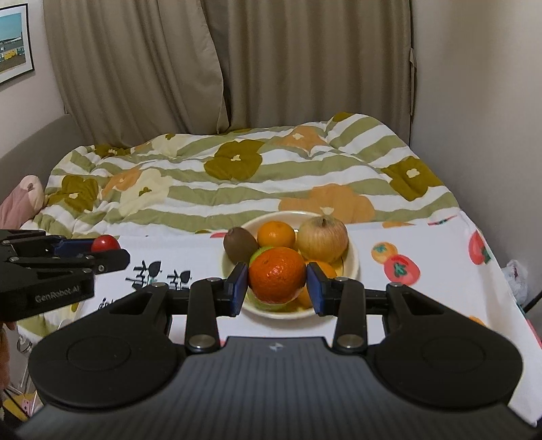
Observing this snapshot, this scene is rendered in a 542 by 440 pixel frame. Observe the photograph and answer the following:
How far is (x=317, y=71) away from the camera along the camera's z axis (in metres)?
1.186

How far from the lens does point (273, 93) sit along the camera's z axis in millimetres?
1257

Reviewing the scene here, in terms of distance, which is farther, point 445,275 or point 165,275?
point 165,275

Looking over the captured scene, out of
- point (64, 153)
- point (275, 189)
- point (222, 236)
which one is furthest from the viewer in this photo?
point (64, 153)

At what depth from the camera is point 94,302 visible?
13.13 inches

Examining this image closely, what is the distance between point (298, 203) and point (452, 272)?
0.521 metres

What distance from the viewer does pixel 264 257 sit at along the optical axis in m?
0.141

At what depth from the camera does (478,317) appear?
0.818 ft

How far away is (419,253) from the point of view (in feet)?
1.200

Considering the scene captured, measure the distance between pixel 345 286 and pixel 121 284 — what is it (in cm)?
41.9

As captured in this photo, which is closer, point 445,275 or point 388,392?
point 388,392

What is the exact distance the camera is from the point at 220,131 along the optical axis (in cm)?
126.9

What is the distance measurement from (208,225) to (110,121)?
3.805 ft

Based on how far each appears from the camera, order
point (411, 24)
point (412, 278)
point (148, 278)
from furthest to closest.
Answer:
1. point (411, 24)
2. point (148, 278)
3. point (412, 278)

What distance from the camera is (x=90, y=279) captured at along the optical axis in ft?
0.394

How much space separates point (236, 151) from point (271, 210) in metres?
0.394

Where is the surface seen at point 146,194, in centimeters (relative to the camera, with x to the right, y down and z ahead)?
(-51.4, -5.8, 91.7)

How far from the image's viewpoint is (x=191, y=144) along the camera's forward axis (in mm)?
1182

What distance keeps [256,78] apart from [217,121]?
0.311 meters

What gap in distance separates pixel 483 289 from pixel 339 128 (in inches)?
39.30

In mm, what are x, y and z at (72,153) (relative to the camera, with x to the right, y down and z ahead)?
(-1124, -312, 1042)

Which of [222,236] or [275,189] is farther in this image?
[275,189]

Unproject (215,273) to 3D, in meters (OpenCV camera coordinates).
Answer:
(-0.094, 0.101, 0.383)
